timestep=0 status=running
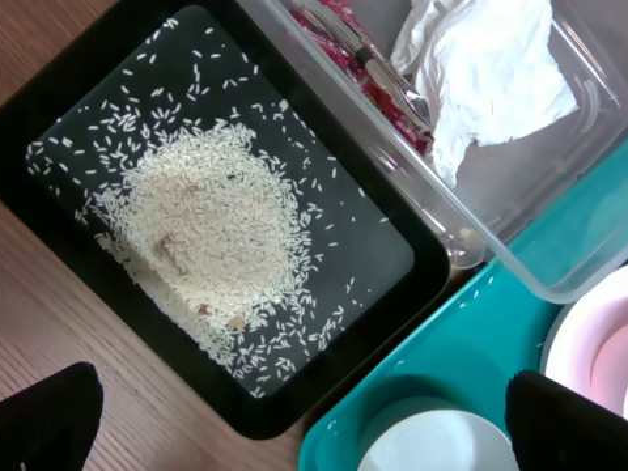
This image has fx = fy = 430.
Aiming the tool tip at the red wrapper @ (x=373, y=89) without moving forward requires 4.3 cm right and 3.7 cm up.
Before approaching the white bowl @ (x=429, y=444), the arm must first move 9.9 cm right and 22.6 cm down.
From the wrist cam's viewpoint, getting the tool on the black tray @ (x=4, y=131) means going up.
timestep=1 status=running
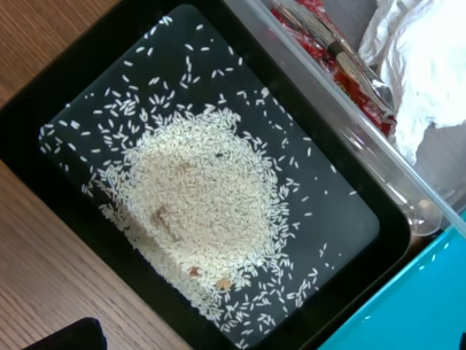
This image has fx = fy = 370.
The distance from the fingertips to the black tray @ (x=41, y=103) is 27.9 cm.
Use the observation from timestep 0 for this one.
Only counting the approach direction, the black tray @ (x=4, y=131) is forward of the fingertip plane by 20.2 cm.
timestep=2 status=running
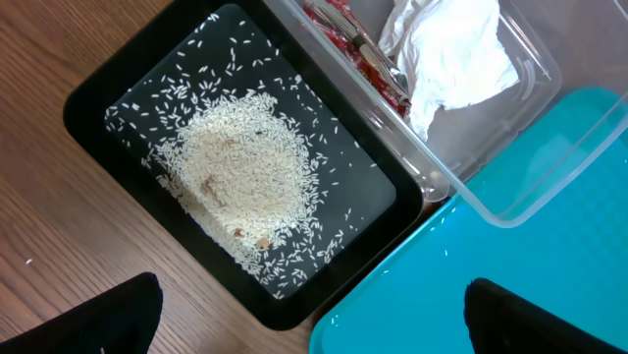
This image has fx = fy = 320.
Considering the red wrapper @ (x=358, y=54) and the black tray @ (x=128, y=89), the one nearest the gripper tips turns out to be the red wrapper.
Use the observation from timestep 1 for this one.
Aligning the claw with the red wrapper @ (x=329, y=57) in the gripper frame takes 3.3 cm right and 5.1 cm up.
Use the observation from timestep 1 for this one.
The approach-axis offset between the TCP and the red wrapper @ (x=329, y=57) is 22.6 cm.
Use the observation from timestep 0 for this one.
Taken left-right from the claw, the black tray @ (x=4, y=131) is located 19.4 cm left.
